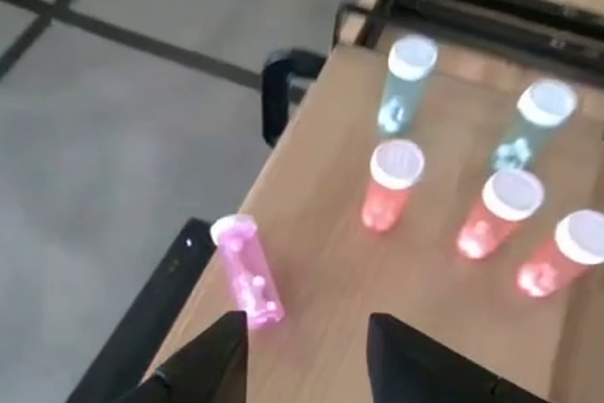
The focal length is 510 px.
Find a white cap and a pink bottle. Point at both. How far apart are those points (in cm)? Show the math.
White cap: pixel (587, 231), depth ≈ 24.0 cm
Pink bottle: pixel (233, 230), depth ≈ 29.0 cm
Offset across the image ≈ 17.3 cm
Depth offset = 29.0 - 24.0 = 5.0 cm
Distance = sqrt(offset across the image^2 + depth offset^2) = sqrt(17.3^2 + 5.0^2) = 18.0 cm
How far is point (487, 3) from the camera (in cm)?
58.9
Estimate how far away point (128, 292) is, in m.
1.34
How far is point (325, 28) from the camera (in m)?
1.76
